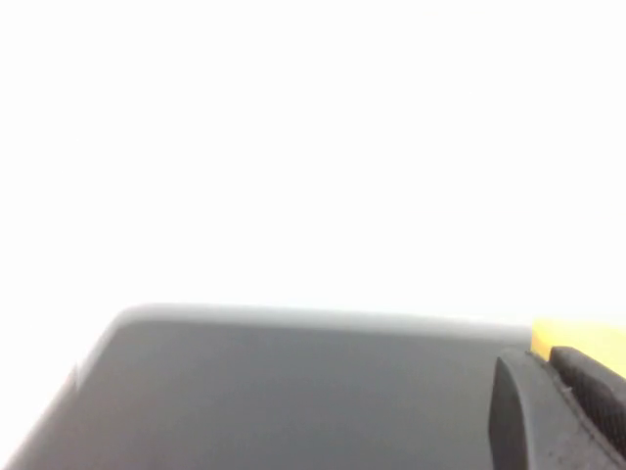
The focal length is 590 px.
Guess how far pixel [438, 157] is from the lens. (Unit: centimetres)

59.4 centimetres.

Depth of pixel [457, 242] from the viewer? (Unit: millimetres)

I'd say 625 millimetres.

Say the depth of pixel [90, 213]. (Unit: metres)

I'd say 0.588 metres.

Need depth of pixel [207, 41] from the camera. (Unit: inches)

Its depth is about 21.5 inches.

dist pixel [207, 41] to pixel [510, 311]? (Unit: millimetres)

Estimated: 419 millimetres.

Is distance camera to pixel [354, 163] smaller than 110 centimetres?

Yes

